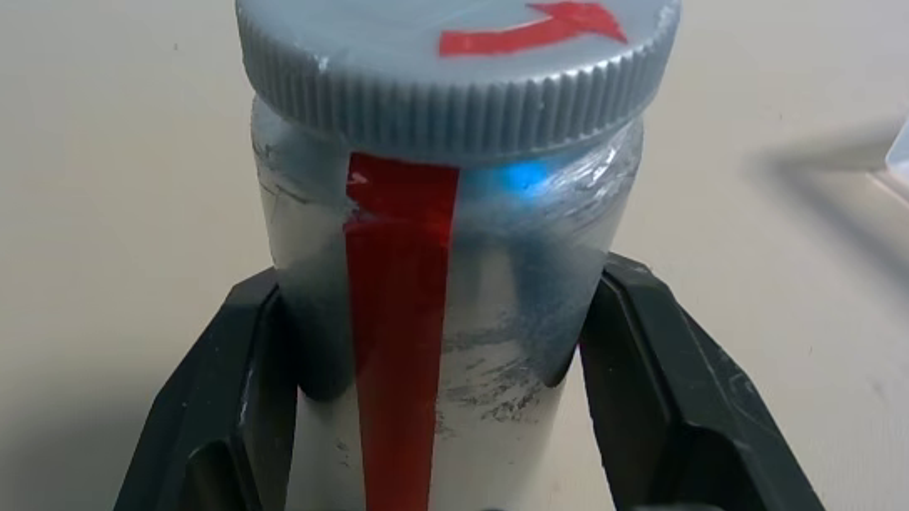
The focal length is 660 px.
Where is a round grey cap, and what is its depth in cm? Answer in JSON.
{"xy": [458, 32], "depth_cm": 6.7}
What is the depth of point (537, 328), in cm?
9.0
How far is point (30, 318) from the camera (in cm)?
17.6
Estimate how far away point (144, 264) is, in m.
0.190
